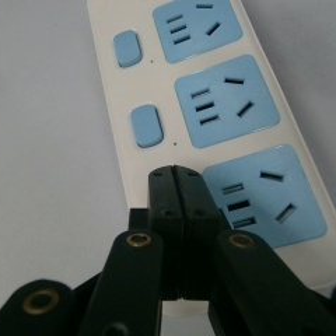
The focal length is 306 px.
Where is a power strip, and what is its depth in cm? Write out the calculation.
Location: (223, 114)
Opposite edges: (123, 181), (289, 107)
Span in the image = sqrt((289 - 123)^2 + (181 - 107)^2) = 182 px
Physical span ≈ 7.0 cm
Depth = focal length * physical span / span in the image = 306 * 7.0 / 182 = 11.8 cm
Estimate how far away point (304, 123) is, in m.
0.140
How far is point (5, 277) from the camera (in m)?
0.161
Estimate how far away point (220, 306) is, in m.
0.064
